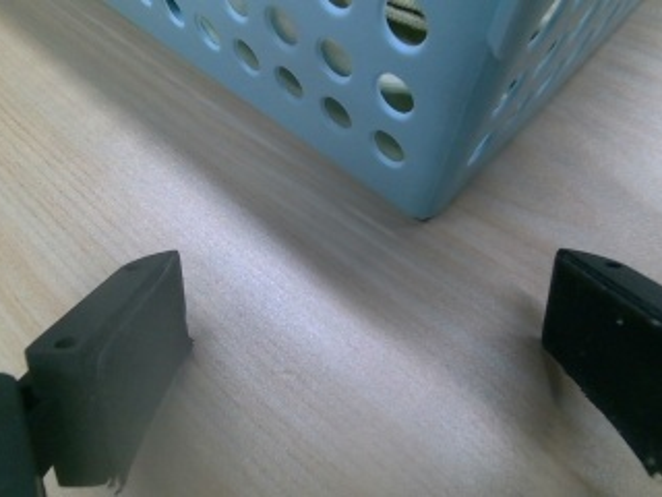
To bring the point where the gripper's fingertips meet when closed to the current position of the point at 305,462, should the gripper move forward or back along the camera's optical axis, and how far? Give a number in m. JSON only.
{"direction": "back", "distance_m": 0.022}

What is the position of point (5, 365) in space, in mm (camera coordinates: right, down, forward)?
(-73, 26, 99)

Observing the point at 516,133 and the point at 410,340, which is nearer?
the point at 410,340

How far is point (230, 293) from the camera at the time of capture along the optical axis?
0.354 feet

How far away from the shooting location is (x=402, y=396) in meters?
0.10

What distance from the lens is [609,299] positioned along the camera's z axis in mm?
72

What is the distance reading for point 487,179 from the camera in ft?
0.41

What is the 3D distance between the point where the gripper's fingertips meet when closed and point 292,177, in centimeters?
3.4

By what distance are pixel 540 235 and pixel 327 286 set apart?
2.23 inches

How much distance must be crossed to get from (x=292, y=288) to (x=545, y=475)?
66 millimetres

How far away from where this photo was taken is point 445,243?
0.11 meters

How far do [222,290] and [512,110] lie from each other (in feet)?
0.26

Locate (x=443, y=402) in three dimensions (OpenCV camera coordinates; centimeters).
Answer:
(2.4, 3.3, 9.6)

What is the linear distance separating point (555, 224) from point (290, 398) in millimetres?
80

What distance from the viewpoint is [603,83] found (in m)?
0.14

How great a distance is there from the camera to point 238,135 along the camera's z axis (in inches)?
5.17

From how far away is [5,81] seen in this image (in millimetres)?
143

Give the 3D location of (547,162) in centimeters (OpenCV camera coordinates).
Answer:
(6.1, -2.4, 12.7)

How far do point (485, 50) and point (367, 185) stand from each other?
5.9cm

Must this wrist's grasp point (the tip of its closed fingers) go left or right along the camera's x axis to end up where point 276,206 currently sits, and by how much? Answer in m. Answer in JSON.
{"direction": "left", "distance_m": 0.022}

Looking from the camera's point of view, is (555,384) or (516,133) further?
(516,133)

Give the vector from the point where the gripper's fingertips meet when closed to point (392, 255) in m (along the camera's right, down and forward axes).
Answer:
(0.008, -0.005, 0.000)

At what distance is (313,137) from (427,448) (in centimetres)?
7.9

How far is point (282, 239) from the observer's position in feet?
0.38

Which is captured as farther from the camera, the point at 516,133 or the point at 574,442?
the point at 516,133
